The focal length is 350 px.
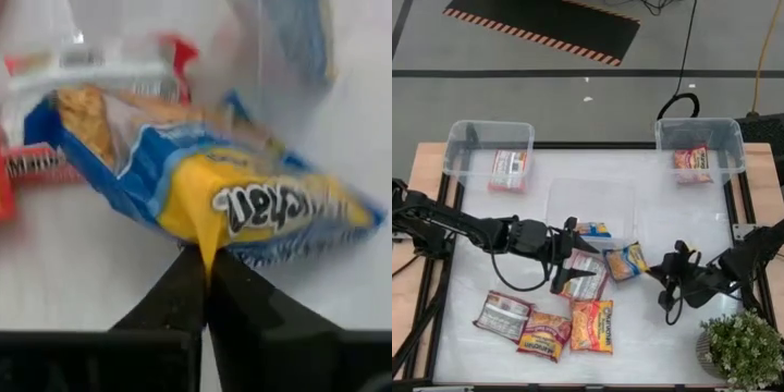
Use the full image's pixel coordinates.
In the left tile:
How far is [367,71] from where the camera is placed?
0.264 m

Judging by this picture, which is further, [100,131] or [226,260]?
[100,131]

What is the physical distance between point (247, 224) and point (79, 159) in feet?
0.217

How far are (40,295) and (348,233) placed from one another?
15.2 centimetres

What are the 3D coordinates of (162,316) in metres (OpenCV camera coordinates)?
(-0.006, 0.021, 0.062)

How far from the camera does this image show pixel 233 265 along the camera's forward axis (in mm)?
89

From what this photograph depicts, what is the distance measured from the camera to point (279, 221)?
4.61 inches

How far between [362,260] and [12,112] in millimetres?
217

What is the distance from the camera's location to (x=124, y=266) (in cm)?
18.0

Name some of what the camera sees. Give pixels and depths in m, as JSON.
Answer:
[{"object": "blue-yellow packet", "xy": [252, 207], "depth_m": 0.106}]

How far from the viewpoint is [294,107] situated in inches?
9.65

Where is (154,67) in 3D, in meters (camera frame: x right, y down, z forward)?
(-0.028, -0.084, 0.229)

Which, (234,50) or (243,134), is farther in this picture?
(234,50)

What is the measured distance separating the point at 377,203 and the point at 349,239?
0.117ft

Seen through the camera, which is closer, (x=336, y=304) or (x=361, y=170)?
(x=336, y=304)

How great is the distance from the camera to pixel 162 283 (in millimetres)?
76

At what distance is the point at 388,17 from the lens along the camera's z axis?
304 millimetres

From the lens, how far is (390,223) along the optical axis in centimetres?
18.9
